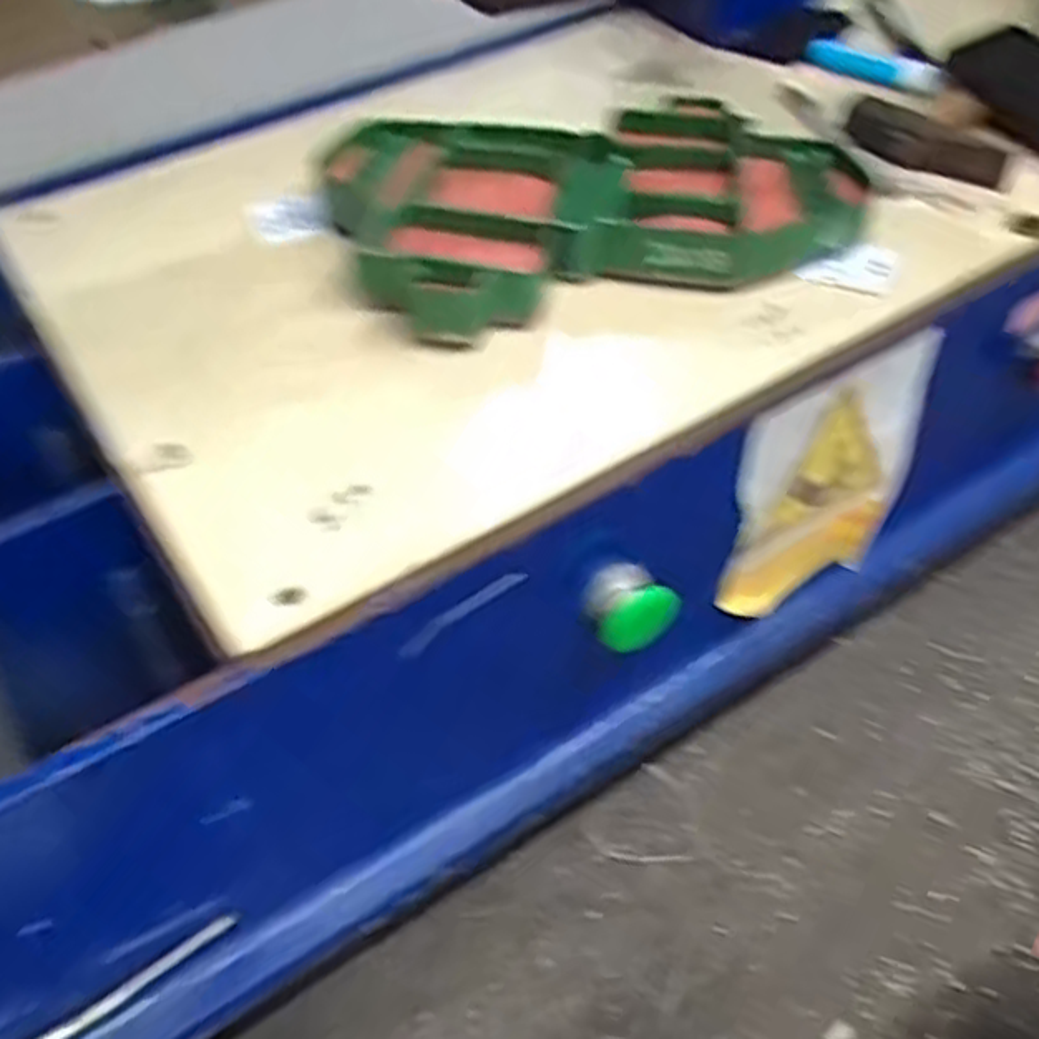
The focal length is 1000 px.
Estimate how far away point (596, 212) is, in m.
0.543
